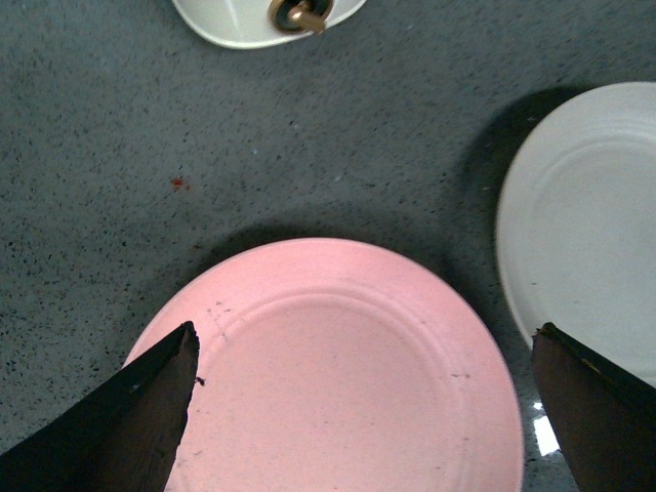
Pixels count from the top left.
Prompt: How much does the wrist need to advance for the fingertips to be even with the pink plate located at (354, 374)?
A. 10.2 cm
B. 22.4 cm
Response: A

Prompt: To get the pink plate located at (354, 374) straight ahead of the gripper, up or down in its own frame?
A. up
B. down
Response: B

